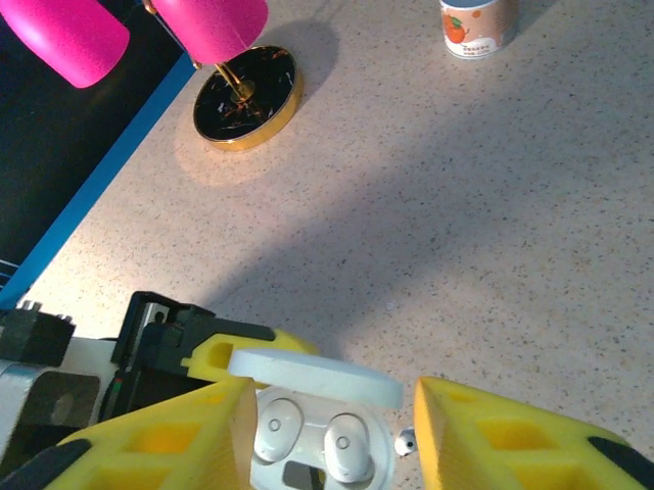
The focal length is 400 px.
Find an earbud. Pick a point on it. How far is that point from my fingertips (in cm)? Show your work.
Where the fingertips would meet: at (334, 397), depth ≈ 9.3 cm
Earbud: at (280, 419), depth ≈ 14.5 cm
Forward = object depth − fingertip depth = 14.5 − 9.3 = 5.2 cm
Right of the fingertips ≈ -1.9 cm
Down from the fingertips ≈ 2.7 cm
Total distance = √(forward² + right² + down²) = √(5.2² + (-1.9)² + 2.7²) = 6.2 cm
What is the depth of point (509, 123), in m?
0.377
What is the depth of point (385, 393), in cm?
11.7
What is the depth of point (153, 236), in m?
0.500
